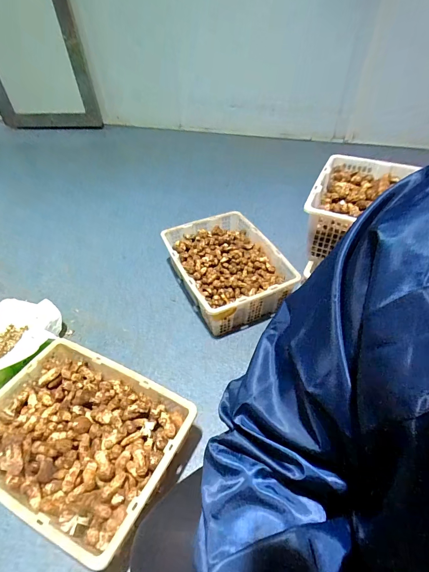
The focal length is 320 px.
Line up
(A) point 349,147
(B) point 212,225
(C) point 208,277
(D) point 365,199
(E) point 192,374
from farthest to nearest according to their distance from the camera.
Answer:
(A) point 349,147 > (B) point 212,225 > (C) point 208,277 > (E) point 192,374 > (D) point 365,199

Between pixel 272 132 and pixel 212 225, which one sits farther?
pixel 272 132

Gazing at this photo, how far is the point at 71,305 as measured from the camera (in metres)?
1.19

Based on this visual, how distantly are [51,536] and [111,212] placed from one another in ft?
5.39

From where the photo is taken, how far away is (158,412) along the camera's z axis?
76.8 centimetres

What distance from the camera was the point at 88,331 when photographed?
112.1 centimetres

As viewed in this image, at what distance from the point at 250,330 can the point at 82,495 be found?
0.66 m

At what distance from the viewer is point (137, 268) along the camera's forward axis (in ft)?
4.51

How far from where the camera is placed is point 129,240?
151.8 centimetres

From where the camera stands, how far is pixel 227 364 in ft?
3.36

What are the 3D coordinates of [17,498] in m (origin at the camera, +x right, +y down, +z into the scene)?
(-0.402, 0.434, 0.644)

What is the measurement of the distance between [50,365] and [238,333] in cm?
57.4

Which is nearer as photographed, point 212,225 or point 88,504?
point 88,504

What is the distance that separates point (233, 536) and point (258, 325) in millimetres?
887

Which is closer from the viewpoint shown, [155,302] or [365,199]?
[365,199]

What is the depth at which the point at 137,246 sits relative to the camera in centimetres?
147.9

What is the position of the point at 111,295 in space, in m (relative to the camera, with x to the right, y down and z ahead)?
(-0.398, 0.039, 1.241)

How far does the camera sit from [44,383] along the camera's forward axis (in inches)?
32.82

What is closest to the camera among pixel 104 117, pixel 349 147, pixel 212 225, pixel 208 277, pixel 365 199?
pixel 365 199

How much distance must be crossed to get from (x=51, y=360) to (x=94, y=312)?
333mm

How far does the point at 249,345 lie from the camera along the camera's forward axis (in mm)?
1070

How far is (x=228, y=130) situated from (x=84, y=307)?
1.53 metres

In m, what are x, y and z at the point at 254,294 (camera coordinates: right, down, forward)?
(0.131, 0.029, 1.025)
